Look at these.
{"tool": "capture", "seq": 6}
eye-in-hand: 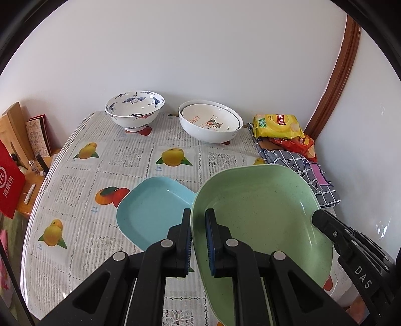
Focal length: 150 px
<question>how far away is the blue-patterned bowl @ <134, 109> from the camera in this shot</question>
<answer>45.6 centimetres.</answer>
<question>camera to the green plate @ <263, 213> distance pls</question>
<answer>14.4 centimetres.</answer>
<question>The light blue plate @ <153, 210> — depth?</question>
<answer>27.4 centimetres.</answer>
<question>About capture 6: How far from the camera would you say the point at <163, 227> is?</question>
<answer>26.1 centimetres.</answer>
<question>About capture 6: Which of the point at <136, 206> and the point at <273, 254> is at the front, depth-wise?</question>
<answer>The point at <273, 254>.</answer>
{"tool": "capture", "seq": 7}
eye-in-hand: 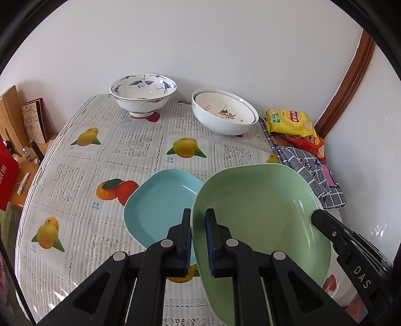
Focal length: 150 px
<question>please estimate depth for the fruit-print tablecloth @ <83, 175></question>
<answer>24.4 centimetres.</answer>
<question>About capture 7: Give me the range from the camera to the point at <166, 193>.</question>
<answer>25.9 centimetres.</answer>
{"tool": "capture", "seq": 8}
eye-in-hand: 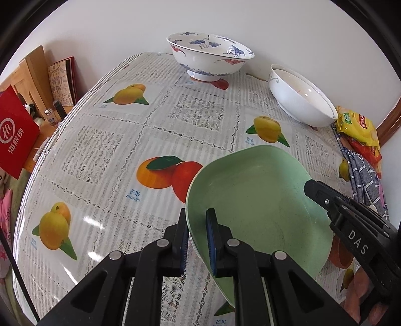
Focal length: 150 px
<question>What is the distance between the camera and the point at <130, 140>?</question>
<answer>18.7 centimetres.</answer>
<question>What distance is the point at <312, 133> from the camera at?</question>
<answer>26.2 centimetres.</answer>
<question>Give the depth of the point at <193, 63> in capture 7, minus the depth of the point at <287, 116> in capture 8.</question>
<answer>11.2 centimetres.</answer>
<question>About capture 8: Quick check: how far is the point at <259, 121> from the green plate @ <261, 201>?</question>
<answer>14.8 centimetres.</answer>
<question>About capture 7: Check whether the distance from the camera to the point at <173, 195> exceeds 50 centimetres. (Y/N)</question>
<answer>N.</answer>
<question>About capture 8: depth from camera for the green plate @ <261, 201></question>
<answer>15.1 centimetres.</answer>
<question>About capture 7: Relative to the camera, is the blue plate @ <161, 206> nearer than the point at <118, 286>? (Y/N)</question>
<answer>N.</answer>
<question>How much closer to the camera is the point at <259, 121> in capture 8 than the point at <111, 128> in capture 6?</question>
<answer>18.6 centimetres.</answer>
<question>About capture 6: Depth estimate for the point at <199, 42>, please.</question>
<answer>35.1 centimetres.</answer>
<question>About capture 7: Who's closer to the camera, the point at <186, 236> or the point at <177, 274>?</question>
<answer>The point at <177, 274>.</answer>
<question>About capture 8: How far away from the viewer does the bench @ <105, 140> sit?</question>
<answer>18.1 centimetres.</answer>
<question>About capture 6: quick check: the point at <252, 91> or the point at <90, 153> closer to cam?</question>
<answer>The point at <90, 153>.</answer>
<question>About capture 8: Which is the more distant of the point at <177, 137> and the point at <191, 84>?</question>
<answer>The point at <191, 84>.</answer>
